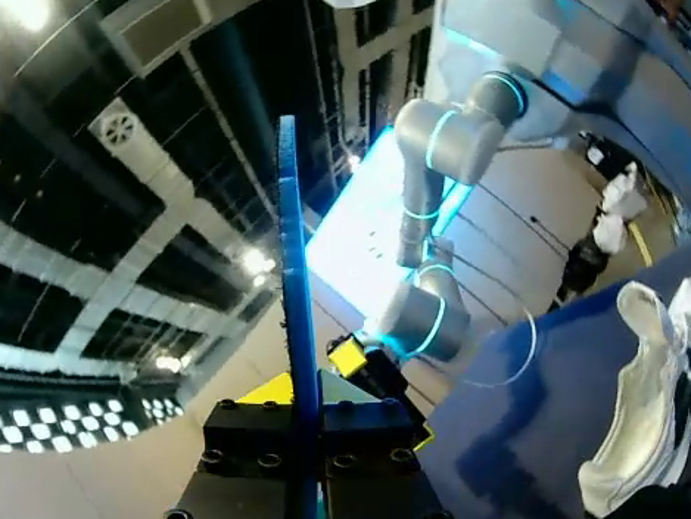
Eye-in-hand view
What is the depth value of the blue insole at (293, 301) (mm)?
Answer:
It's roughly 84 millimetres from the lens.
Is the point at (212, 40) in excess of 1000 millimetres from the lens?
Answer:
yes
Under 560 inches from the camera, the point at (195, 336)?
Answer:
yes
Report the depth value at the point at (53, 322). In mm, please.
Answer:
It's 2929 millimetres away.
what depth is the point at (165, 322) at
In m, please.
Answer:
Somewhere near 4.895 metres.
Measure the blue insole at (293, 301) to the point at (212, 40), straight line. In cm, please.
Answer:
Straight line: 383.4 centimetres.
